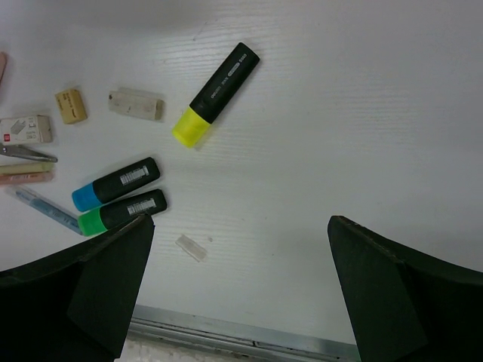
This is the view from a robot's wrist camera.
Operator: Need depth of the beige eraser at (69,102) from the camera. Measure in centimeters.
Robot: Approximately 30.7 centimeters.
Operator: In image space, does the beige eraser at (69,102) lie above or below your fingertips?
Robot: Above.
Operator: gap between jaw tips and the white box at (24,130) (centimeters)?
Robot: Approximately 30.3 centimeters.
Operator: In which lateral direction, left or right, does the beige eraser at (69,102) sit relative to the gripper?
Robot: Left.
